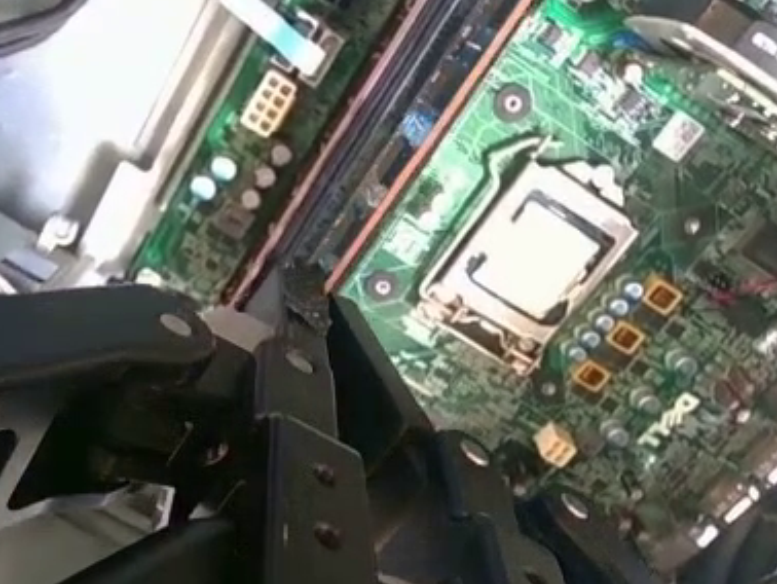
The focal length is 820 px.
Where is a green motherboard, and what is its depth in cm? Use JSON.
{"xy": [732, 290], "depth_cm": 28.1}
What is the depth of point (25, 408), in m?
0.089
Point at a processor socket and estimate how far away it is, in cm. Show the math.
Pixel: (537, 247)
Endpoints: (463, 339), (590, 169)
Size in pixels = √((590 - 463)² + (339 - 169)²) = 212 px
Real size ≈ 7.2 cm
Distance from the camera = focal length × real size / size in pixels = 820 × 7.2 / 212 = 27.8 cm
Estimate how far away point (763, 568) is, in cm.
25.0
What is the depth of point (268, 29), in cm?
24.3
